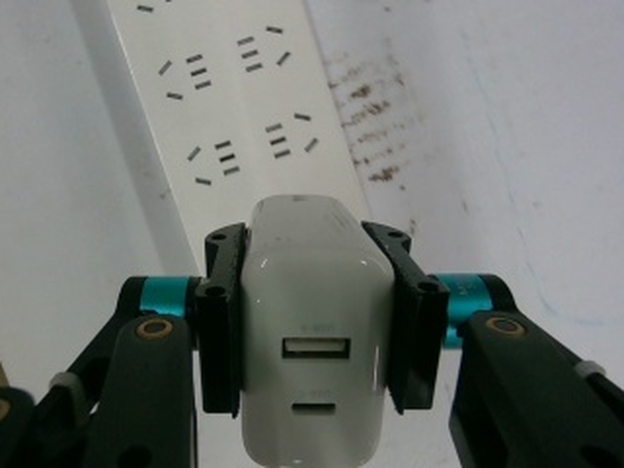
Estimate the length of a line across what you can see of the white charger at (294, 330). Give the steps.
Actual size ≈ 2.7 cm
Edges: (243, 330), (388, 332)
Size in the image = √((388 - 243)² + (332 - 330)²) = 145 px
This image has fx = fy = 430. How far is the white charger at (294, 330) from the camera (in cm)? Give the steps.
Depth = focal length × actual size / size in the image = 430 × 2.7 / 145 = 8.0 cm
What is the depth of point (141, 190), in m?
0.231
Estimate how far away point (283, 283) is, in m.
0.077
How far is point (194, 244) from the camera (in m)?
0.205
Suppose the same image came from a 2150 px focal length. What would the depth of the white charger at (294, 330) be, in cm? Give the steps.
Depth = focal length × actual size / size in the image = 2150 × 2.7 / 145 = 40.0 cm
